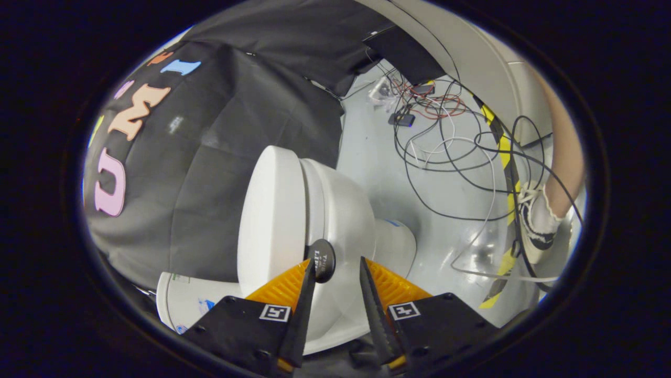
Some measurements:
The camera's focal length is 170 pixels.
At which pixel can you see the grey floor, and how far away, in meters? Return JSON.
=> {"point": [377, 173], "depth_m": 0.631}
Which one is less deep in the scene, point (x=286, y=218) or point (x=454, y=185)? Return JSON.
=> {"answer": "point (x=286, y=218)"}
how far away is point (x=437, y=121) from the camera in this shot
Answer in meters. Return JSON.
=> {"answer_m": 0.434}
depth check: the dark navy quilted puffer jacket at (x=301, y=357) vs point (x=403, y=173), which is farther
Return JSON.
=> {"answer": null}
